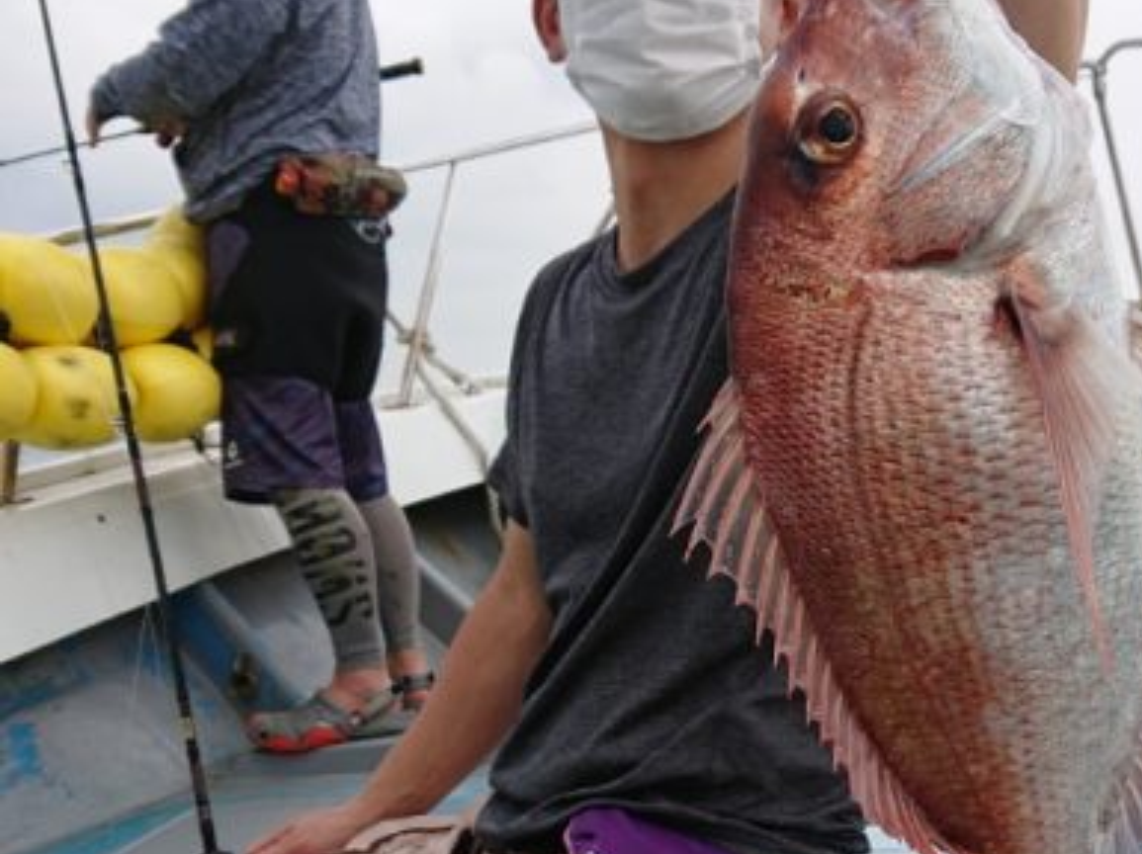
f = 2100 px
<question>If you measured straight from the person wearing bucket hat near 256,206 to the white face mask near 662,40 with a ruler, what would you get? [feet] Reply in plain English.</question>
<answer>Measured point to point, the person wearing bucket hat near 256,206 and the white face mask near 662,40 are 5.4 feet apart.</answer>
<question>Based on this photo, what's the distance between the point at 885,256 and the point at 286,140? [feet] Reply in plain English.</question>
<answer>A straight line from the point at 885,256 to the point at 286,140 would be 6.5 feet long.</answer>
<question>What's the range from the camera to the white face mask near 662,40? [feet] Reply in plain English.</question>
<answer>By my estimate, the white face mask near 662,40 is 5.1 feet from the camera.</answer>
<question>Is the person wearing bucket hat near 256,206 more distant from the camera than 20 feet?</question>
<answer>no</answer>
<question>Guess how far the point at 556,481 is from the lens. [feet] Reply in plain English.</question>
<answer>The estimated depth of the point at 556,481 from the camera is 5.5 feet.</answer>
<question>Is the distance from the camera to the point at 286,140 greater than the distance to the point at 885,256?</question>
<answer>yes</answer>
